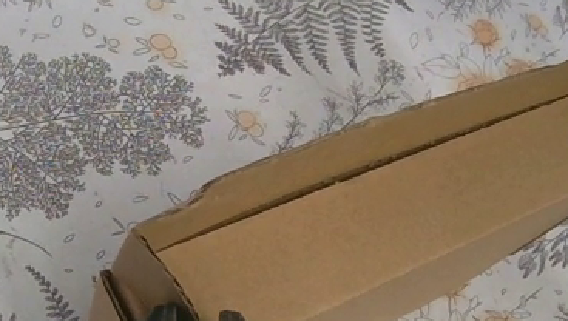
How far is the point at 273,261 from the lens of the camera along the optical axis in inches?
6.48

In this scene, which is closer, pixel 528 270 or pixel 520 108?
pixel 520 108

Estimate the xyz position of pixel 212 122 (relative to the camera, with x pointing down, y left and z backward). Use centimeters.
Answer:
(-1.8, 3.7, -33.8)

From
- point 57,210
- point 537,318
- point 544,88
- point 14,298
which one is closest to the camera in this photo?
point 544,88

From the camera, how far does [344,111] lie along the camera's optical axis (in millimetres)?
374

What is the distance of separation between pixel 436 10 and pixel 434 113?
0.851ft

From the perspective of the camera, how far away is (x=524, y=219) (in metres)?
0.208

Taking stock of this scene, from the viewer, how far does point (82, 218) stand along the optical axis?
0.290 m

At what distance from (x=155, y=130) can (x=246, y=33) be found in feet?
0.274

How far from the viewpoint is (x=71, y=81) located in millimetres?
319

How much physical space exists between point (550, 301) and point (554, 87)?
7.21 inches

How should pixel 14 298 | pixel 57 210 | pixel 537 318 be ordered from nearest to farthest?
pixel 14 298 → pixel 57 210 → pixel 537 318

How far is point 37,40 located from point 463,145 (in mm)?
216

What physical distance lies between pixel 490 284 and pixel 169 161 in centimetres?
18.0

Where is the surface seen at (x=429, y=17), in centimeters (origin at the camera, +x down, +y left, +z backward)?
(-8.6, -8.8, -43.2)

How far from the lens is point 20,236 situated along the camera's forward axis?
0.276 m

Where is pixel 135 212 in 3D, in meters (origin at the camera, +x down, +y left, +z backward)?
(0.024, 0.069, -0.300)

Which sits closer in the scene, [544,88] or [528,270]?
[544,88]

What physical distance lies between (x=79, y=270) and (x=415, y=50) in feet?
0.793

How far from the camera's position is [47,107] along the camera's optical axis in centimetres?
30.8

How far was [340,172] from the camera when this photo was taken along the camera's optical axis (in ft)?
0.600

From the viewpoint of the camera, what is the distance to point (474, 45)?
43.5 centimetres
